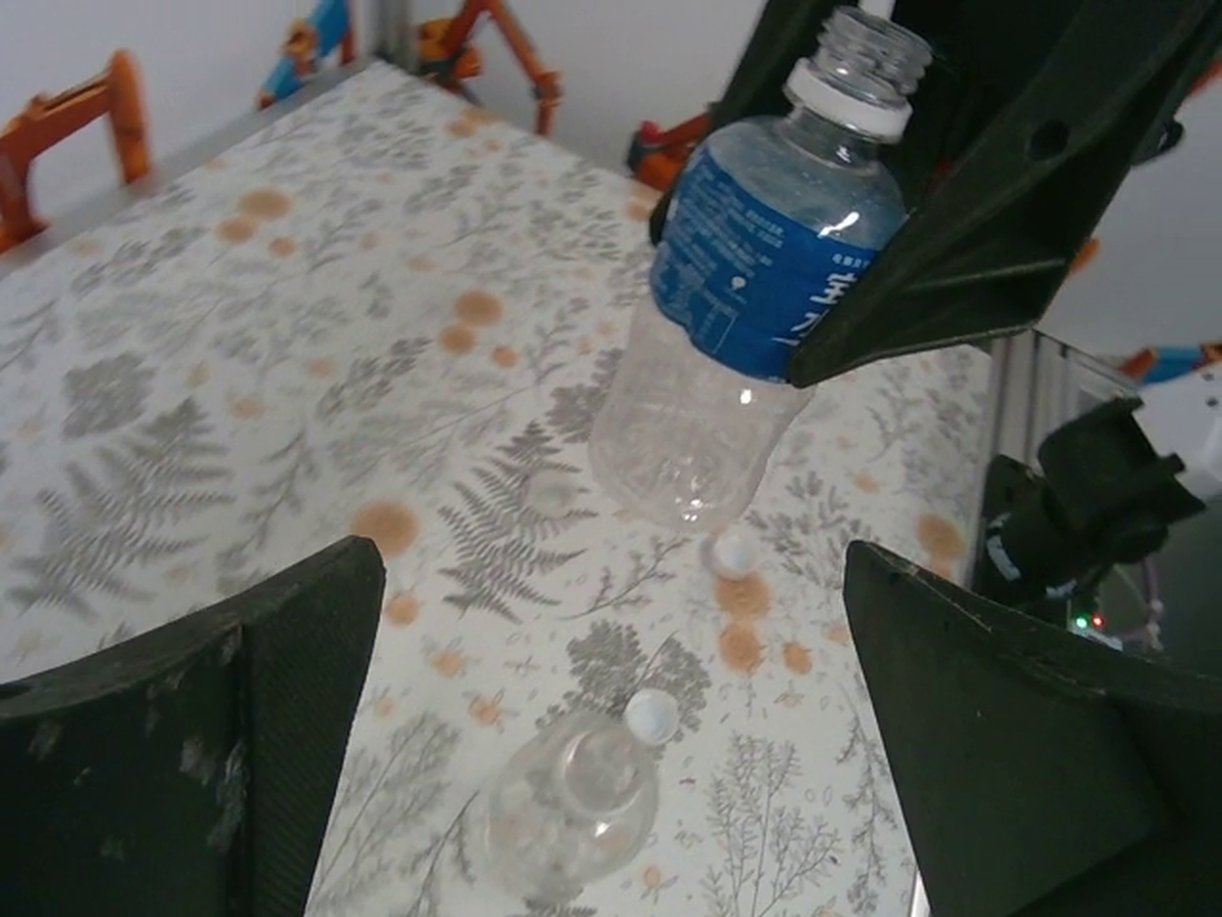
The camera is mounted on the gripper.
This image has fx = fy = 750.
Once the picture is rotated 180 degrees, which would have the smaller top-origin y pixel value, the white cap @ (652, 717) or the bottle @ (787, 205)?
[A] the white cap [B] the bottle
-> A
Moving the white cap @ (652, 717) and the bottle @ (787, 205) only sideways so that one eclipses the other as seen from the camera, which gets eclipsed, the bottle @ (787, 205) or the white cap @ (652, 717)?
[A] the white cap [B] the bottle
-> A
